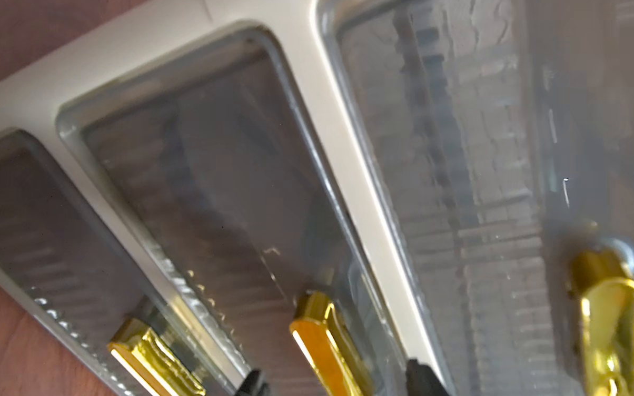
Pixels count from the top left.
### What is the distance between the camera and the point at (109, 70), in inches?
I'd say 3.3 inches.

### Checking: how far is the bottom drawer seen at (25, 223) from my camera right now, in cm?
Maybe 12.3 centimeters.

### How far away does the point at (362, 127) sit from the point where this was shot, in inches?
Somewhere near 3.0 inches.

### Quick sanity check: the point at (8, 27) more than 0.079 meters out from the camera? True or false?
true

